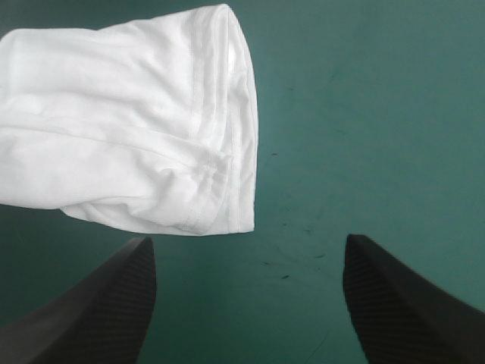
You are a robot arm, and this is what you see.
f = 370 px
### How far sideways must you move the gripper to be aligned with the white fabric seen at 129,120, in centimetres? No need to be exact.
9 cm left

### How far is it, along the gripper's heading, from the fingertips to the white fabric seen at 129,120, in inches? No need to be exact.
7 in

